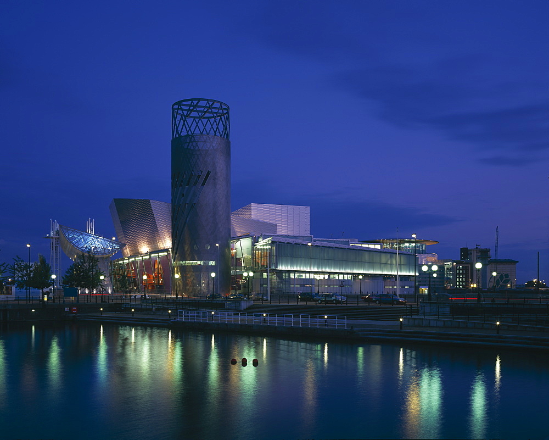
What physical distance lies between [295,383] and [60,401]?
337 inches

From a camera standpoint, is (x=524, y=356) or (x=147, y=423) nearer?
(x=147, y=423)

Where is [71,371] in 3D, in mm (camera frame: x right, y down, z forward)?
(-9226, 6848, 25016)

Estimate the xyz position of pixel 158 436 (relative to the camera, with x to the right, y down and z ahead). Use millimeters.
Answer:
(-3035, 5653, 14414)

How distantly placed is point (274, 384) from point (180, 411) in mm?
5189

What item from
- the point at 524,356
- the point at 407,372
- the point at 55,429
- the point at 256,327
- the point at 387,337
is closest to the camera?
the point at 55,429

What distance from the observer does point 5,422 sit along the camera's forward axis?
16.2m

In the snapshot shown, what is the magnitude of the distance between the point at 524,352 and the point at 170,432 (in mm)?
20878

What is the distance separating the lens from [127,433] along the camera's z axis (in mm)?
14797

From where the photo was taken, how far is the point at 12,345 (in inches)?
1411

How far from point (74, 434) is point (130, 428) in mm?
1463

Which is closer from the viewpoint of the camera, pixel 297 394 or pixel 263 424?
pixel 263 424

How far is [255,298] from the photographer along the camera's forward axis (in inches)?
2985

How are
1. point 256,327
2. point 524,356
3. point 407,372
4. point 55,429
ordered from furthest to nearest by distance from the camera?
1. point 256,327
2. point 524,356
3. point 407,372
4. point 55,429

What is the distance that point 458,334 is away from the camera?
31.8m

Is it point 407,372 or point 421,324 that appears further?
point 421,324

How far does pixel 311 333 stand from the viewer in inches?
1485

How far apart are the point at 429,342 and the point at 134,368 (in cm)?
1699

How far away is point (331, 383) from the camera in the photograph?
21.3 meters

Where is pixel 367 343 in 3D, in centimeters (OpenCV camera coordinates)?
(575, 760, 3406)

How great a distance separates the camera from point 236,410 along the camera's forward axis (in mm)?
17109

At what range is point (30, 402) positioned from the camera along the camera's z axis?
18609 mm

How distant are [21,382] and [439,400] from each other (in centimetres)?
1626
